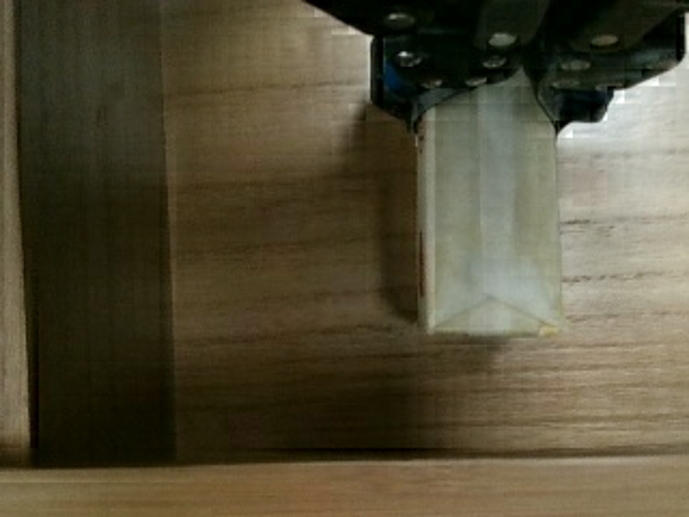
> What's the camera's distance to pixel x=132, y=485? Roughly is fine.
4 inches
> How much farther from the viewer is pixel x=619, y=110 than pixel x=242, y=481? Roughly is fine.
4 inches
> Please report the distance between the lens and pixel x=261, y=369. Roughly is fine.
8 inches
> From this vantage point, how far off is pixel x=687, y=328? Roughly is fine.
8 inches
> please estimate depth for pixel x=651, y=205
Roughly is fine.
8 inches
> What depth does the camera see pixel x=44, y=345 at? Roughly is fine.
5 inches
